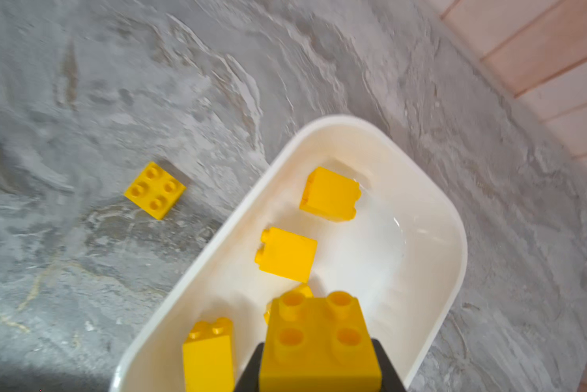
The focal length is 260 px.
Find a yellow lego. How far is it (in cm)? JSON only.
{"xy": [155, 191], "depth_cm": 20.6}
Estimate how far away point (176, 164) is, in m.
0.221
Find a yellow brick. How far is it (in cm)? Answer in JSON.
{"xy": [208, 345], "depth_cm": 18.5}
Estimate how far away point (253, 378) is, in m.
0.071
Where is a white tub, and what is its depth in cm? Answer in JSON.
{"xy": [391, 257], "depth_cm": 25.8}
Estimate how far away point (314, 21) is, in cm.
26.1
